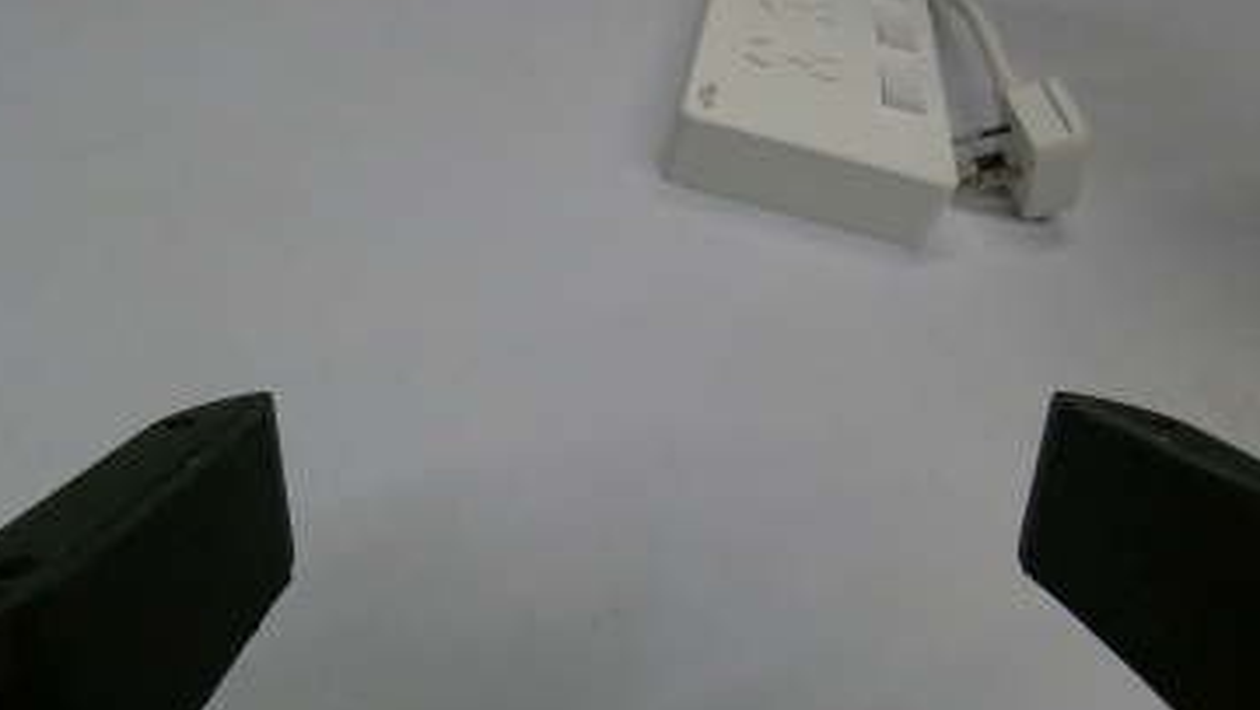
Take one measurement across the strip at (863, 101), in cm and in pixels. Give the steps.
Physical span ≈ 13.1 cm
Edge pixels: (694, 57), (1087, 160)
Span in the image = √((1087 − 694)² + (160 − 57)²) = 406 px
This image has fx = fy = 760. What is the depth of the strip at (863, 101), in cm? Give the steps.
Distance = focal length × physical span ÷ span in the image = 760 × 13.1 ÷ 406 = 24.5 cm
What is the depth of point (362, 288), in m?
0.19
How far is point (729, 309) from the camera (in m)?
0.21
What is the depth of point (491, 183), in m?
0.23
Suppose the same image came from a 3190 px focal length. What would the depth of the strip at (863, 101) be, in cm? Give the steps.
Distance = focal length × physical span ÷ span in the image = 3190 × 13.1 ÷ 406 = 102.9 cm
